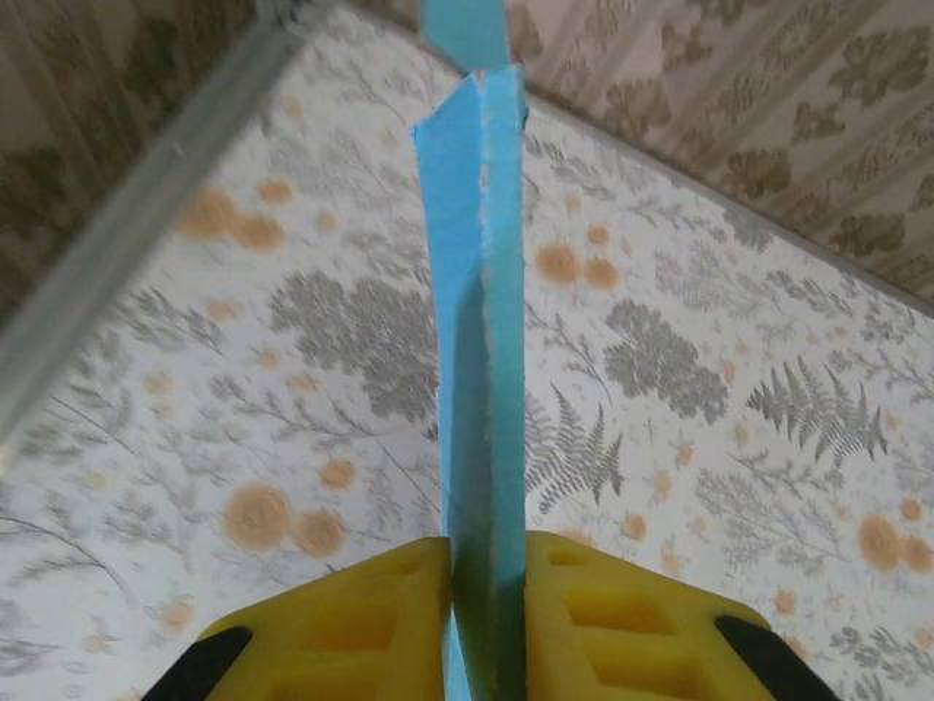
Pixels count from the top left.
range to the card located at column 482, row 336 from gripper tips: 1.6 in.
